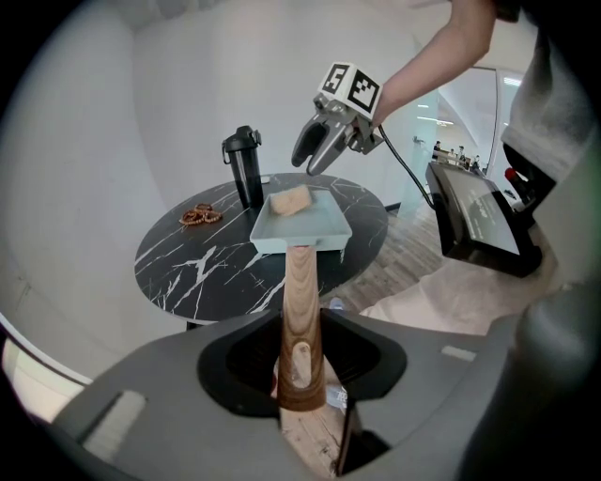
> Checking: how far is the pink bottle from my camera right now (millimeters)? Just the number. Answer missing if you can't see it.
missing
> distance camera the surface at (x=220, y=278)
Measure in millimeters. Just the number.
200
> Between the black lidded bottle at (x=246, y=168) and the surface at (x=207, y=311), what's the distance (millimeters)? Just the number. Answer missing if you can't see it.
333
